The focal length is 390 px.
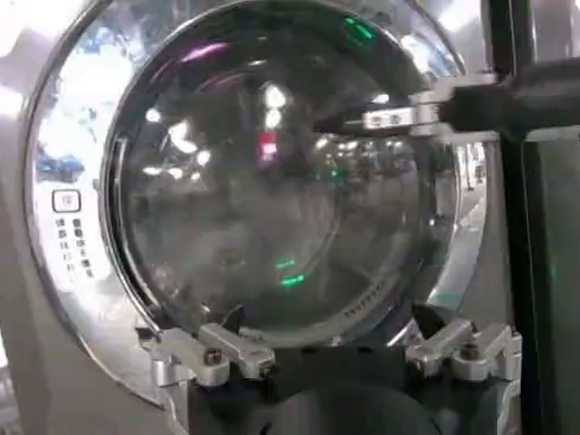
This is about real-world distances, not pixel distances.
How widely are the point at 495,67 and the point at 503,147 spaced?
0.115 m

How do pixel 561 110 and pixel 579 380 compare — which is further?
pixel 579 380

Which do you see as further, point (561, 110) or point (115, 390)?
point (115, 390)

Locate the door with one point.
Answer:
(279,177)

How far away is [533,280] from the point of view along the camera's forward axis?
0.539 meters

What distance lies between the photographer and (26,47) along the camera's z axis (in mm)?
463

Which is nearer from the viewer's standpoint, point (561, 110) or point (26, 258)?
point (561, 110)

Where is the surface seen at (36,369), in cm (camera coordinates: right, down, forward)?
(-31.9, 19.2, 50.7)

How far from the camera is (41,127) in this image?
0.442m

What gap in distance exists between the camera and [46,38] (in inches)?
18.21

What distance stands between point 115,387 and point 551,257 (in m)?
0.616

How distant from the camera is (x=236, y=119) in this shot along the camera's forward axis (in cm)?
48.9

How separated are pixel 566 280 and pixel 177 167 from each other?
557 mm

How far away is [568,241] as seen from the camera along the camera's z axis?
0.532m

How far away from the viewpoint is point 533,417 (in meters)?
0.548

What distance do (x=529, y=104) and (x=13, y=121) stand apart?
529 millimetres

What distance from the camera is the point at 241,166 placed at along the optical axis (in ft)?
1.613

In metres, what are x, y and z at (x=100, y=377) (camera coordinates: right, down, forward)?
(-0.238, 0.203, 0.503)
